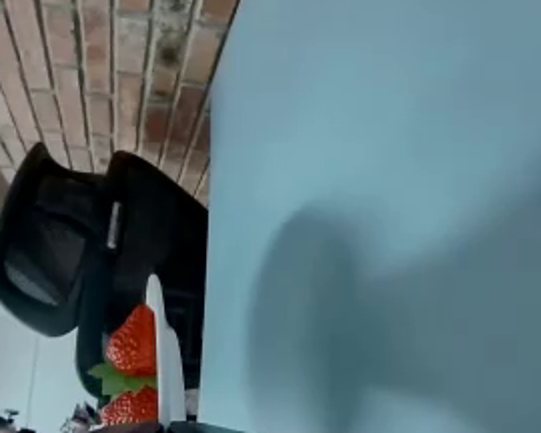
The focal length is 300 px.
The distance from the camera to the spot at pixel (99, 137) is 62.2 cm.
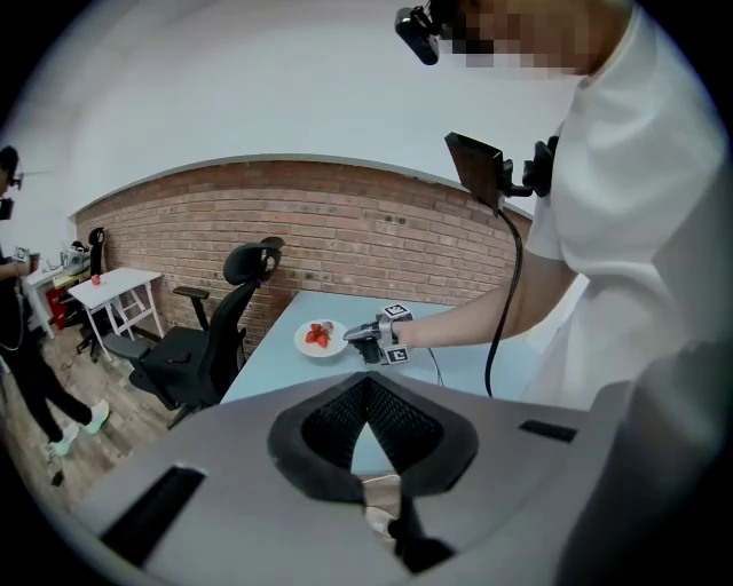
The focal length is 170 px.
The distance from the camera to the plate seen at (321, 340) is 53.5 cm.
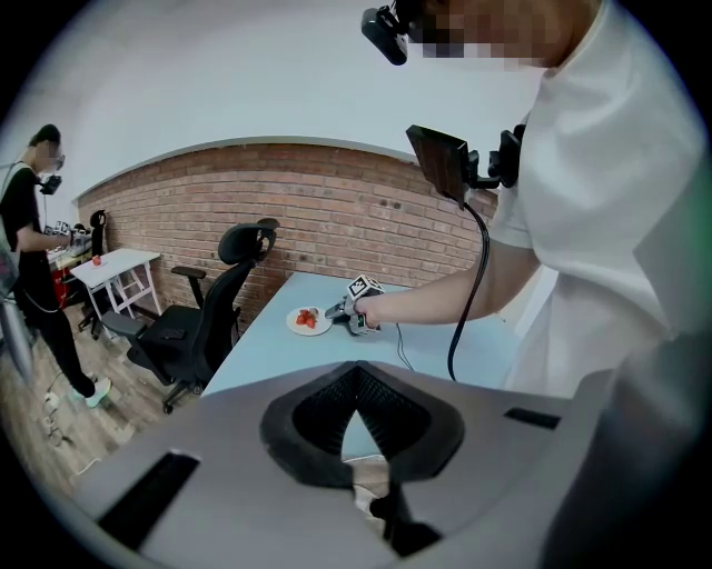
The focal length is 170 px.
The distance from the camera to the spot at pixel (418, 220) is 83.6 cm.
